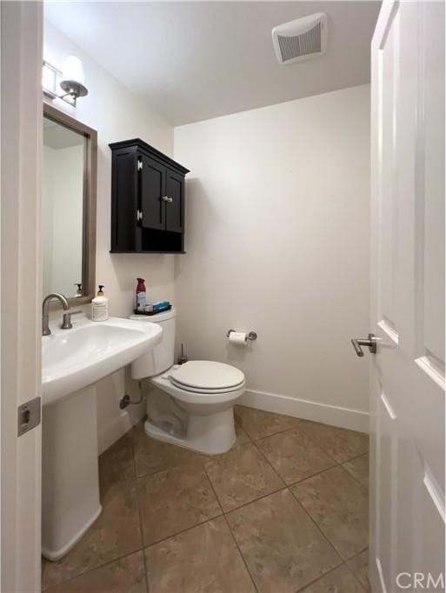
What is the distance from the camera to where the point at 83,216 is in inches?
56.3

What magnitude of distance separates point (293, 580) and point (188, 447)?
2.69 feet

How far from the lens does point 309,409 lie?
1925mm

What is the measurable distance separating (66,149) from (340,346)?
78.0 inches

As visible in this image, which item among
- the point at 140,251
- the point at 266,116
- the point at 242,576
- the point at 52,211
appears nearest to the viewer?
the point at 242,576

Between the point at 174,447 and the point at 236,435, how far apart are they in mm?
401

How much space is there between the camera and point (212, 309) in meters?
2.15

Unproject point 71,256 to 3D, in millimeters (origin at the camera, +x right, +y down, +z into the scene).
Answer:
(-786, -210, 1385)

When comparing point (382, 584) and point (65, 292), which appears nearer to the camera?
point (382, 584)

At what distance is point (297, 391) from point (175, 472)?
99cm

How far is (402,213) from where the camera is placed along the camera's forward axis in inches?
24.0

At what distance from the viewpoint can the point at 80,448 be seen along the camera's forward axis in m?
1.10

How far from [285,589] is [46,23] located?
2518 millimetres

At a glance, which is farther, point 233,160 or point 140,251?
point 233,160

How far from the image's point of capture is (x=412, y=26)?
0.54 m

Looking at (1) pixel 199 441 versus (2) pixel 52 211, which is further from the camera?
(1) pixel 199 441

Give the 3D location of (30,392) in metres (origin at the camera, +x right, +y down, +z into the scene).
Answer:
(-0.34, 0.17, 0.47)

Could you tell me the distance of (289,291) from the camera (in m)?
1.93

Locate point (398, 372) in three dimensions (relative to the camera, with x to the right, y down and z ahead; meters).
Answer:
(0.42, 0.18, 0.64)

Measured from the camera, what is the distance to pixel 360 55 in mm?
1424

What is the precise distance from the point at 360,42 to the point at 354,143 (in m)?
0.49

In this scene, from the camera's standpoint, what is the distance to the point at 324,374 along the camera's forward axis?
188 centimetres

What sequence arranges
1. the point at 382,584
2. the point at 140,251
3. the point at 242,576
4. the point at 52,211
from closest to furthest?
1. the point at 382,584
2. the point at 242,576
3. the point at 52,211
4. the point at 140,251
